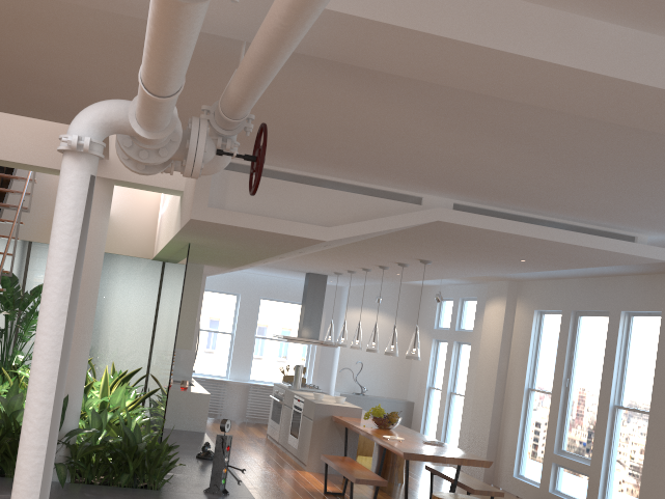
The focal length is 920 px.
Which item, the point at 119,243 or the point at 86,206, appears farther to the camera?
the point at 119,243

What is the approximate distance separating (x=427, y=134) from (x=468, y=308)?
31.7 ft

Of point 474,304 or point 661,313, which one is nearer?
point 661,313

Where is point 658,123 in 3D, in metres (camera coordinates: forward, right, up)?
(3.46, 1.23, 0.47)

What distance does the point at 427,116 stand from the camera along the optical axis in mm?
4193

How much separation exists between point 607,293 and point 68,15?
7.65 m

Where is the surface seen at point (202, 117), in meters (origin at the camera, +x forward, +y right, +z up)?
(3.46, -0.48, 0.49)

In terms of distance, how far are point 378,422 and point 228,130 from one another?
7.10 metres

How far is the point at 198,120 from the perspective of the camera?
323 centimetres

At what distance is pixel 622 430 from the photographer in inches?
365

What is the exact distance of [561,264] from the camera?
7700mm

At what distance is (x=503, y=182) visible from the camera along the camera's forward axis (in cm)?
546

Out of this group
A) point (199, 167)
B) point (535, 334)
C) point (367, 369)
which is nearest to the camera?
point (199, 167)

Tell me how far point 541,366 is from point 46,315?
9357 millimetres

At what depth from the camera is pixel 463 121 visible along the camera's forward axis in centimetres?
419

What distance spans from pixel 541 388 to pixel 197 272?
14.6ft

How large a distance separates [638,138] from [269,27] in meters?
2.28

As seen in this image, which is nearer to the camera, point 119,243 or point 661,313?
point 661,313

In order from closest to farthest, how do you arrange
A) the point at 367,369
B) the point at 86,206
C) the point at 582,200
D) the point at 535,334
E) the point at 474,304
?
1. the point at 86,206
2. the point at 582,200
3. the point at 535,334
4. the point at 474,304
5. the point at 367,369

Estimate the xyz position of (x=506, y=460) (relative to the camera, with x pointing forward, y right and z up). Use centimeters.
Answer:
(1162, 224, -271)

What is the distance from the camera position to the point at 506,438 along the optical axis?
38.5 feet

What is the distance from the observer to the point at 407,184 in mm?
6000

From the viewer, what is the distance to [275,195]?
6049 mm
